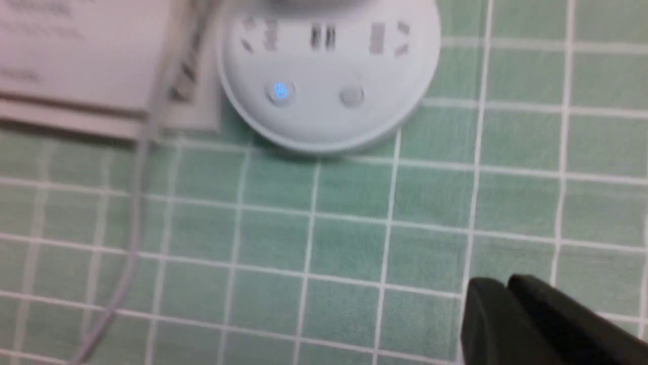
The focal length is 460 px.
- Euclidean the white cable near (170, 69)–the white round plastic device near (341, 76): 10.5 cm
